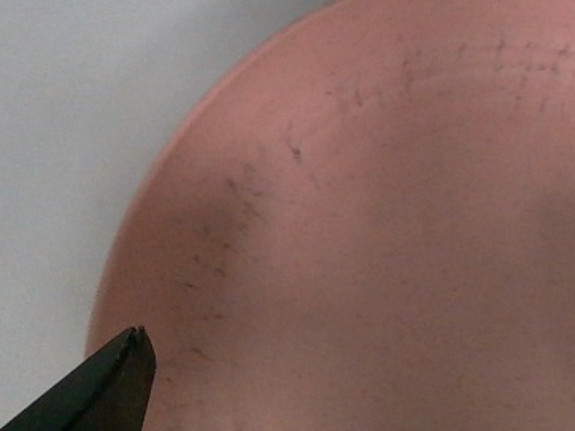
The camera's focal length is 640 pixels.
<question>In which lateral direction, left or right, does the pink plate @ <413, 263> sit relative to the gripper?</question>
<answer>right</answer>
<question>How far ahead along the tool axis is the pink plate @ <413, 263> from the TCP? (Unit: centimeters)</question>
<answer>7.2 centimeters</answer>
